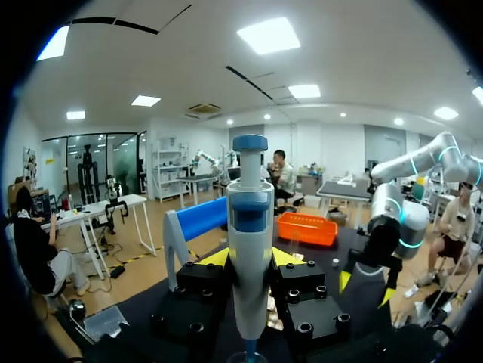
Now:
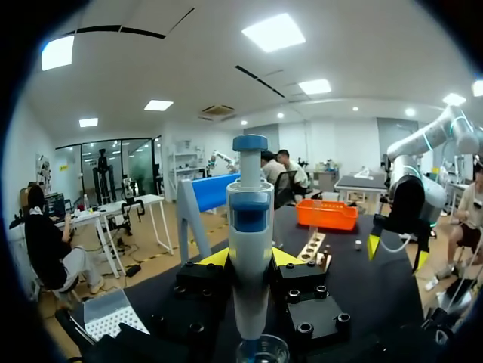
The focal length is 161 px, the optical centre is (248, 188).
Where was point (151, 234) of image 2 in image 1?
[134, 235]
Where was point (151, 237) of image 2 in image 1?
[134, 237]
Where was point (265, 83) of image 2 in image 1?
[254, 85]
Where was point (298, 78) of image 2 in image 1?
[288, 81]
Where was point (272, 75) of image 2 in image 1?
[263, 77]
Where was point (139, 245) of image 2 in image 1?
[123, 245]
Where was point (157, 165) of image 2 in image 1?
[141, 161]
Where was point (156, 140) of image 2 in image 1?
[141, 135]
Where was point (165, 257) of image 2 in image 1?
[148, 258]
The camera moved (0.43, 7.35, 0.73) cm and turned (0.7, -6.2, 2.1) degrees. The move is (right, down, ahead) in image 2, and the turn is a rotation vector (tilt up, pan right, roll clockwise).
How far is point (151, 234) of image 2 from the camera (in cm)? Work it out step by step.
In image 1: (134, 235)
Lens distortion: too large to triangulate
Depth by eye ≈ 230.0 cm
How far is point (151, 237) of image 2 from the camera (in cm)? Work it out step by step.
In image 1: (134, 237)
Lens distortion: too large to triangulate
Depth by eye ≈ 220.1 cm
